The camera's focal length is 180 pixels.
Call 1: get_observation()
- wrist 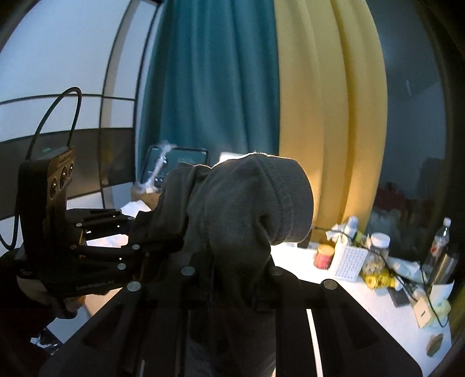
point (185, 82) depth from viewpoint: 64.7 cm
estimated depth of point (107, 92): 50.4 cm
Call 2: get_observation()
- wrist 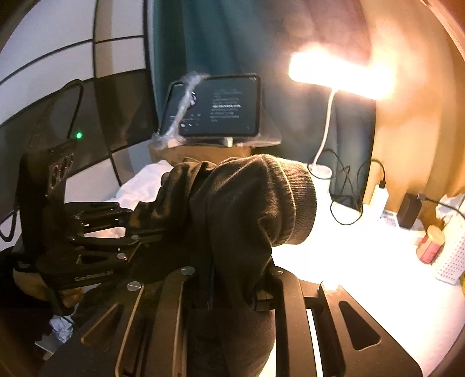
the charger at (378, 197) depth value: 27.1 cm
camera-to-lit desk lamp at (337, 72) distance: 17.1 cm
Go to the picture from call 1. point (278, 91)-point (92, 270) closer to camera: point (92, 270)
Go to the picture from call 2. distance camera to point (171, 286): 6.5 cm
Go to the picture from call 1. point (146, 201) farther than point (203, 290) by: 54.5 cm
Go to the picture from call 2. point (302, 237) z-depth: 9.1 cm
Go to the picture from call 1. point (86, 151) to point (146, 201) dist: 30.5 cm
